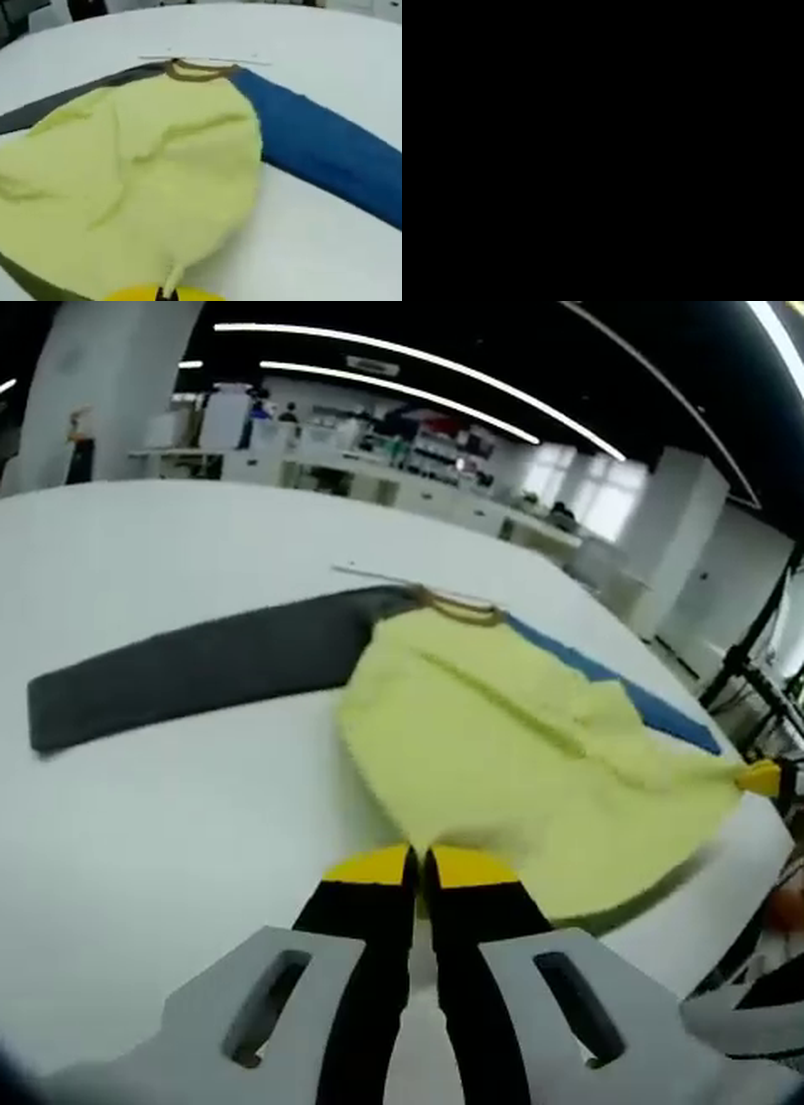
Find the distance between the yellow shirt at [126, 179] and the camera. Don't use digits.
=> ten inches
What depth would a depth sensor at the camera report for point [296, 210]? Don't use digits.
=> nine inches
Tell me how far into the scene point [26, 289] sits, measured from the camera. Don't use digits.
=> seven inches
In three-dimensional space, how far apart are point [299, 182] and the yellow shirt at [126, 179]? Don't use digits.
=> seven inches
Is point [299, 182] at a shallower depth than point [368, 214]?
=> nope
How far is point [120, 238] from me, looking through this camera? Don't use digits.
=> eight inches
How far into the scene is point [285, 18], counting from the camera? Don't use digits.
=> twenty-eight inches
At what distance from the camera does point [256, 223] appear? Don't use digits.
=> eight inches
